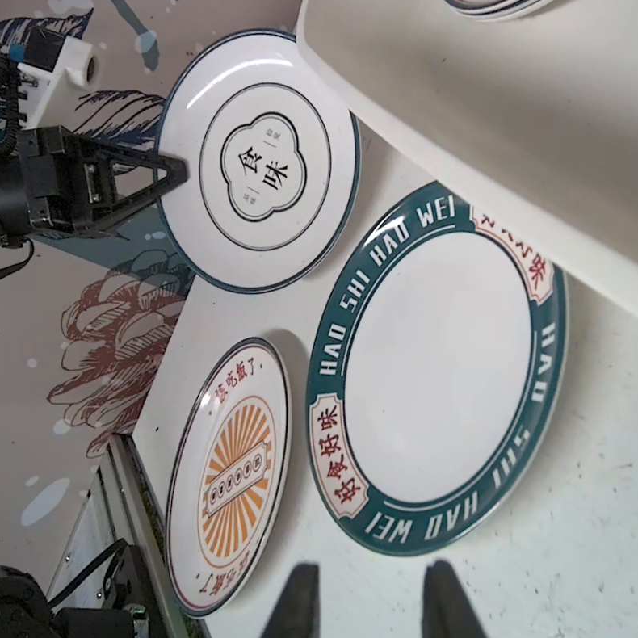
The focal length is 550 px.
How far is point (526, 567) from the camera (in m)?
0.21
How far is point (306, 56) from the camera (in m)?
0.31
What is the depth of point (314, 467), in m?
0.31
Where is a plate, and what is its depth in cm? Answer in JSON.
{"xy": [256, 124], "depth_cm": 41.1}
